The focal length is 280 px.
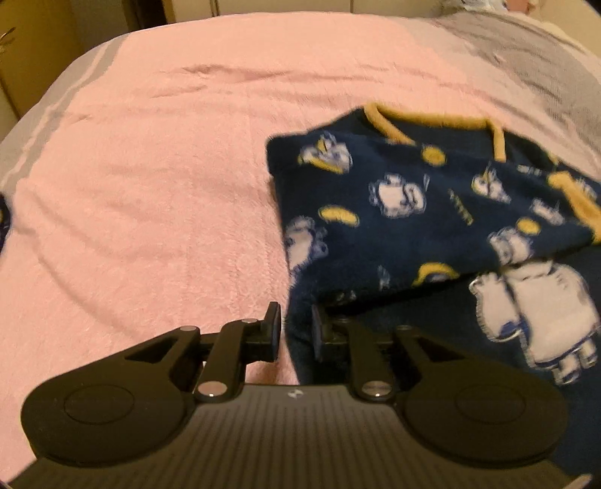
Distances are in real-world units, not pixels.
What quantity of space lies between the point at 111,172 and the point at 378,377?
38.6 centimetres

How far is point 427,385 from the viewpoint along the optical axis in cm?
6.2

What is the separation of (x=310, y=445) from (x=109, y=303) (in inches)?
9.10

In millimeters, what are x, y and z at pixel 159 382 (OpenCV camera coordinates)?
(-35, 35, 62)

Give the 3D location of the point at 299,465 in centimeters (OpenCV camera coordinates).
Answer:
(0.1, 4.1, 4.2)

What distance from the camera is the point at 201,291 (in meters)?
0.219

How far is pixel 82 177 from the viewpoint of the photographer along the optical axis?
0.312 m

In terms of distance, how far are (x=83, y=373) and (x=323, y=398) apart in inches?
2.55

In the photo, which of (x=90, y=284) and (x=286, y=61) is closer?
(x=90, y=284)

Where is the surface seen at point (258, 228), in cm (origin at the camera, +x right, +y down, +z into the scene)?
(-3.1, -1.6, 25.3)

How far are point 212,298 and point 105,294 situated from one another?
0.346 ft

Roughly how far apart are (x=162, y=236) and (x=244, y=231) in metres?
0.081

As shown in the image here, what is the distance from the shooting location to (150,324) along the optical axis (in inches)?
7.94

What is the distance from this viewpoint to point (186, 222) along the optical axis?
26.0 cm

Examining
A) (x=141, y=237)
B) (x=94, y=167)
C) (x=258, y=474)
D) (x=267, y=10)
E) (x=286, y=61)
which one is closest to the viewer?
(x=258, y=474)

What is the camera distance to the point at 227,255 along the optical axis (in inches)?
9.32

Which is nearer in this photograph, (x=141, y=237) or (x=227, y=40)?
(x=141, y=237)

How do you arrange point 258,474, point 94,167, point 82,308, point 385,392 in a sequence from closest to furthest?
1. point 258,474
2. point 385,392
3. point 82,308
4. point 94,167

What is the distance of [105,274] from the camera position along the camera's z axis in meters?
0.226

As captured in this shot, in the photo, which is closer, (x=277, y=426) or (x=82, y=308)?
(x=277, y=426)

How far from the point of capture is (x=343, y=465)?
4.2 centimetres

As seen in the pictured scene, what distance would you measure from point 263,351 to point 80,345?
0.198 meters

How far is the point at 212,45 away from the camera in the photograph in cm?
55.7
